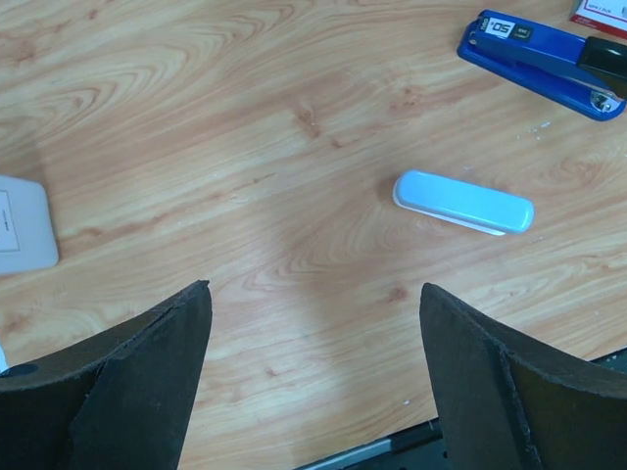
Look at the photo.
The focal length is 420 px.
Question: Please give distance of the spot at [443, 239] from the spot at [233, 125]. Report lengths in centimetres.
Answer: Just about 20.9cm.

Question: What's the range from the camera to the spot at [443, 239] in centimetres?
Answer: That's 37.1cm.

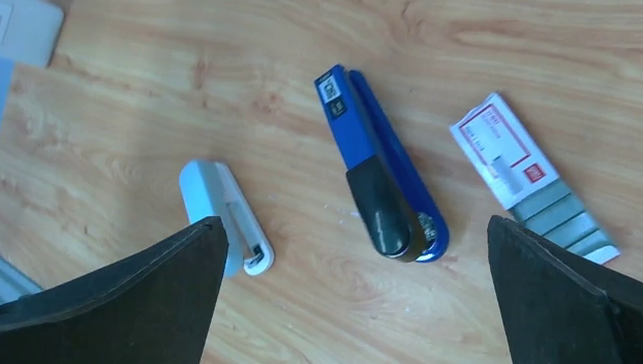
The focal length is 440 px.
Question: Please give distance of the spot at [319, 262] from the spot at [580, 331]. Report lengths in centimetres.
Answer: Just about 27.8cm.

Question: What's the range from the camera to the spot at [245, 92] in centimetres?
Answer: That's 39.9cm.

